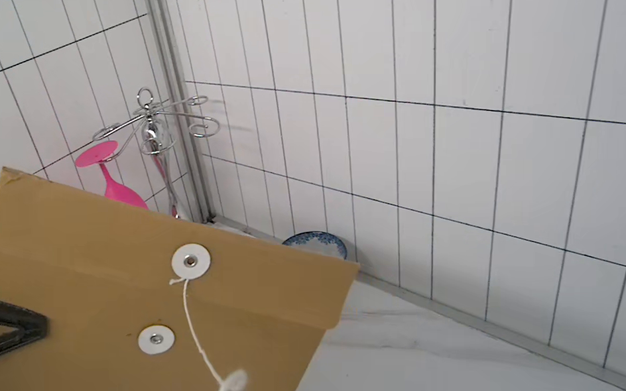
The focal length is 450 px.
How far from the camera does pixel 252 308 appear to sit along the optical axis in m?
0.298

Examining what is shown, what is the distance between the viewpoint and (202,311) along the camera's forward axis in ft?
0.952

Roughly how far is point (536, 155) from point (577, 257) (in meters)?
0.123

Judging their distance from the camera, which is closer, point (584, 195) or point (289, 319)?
point (289, 319)

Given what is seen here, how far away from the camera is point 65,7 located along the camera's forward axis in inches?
26.35

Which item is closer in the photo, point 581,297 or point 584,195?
point 584,195

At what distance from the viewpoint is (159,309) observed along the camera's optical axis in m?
0.282

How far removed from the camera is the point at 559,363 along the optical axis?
655 mm

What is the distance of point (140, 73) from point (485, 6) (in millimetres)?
602

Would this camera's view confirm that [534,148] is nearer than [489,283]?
Yes

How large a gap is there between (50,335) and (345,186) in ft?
1.800

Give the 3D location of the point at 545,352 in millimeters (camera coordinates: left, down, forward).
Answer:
(-290, 189, 671)

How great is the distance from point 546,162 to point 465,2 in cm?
18.9

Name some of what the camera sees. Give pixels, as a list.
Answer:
- white string (233,384)

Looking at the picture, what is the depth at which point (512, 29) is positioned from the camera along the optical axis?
0.518 meters

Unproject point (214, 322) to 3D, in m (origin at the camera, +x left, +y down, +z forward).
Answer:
(0.068, 0.080, 0.296)

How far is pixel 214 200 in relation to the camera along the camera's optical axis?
3.343 feet

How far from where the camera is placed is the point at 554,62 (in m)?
0.512
